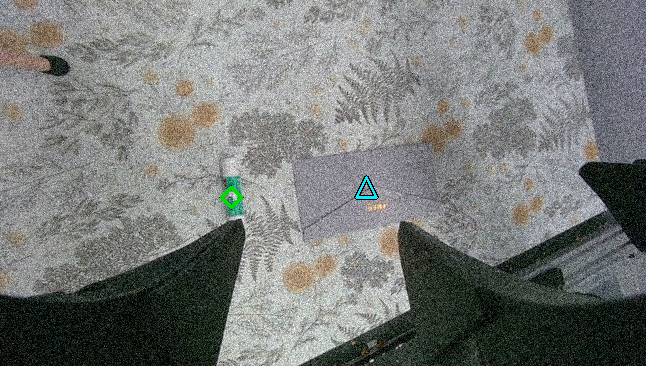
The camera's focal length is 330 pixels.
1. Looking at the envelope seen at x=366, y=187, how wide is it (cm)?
11.0
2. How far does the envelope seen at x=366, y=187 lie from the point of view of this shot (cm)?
46.6
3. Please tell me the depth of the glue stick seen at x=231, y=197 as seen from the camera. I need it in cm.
39.2
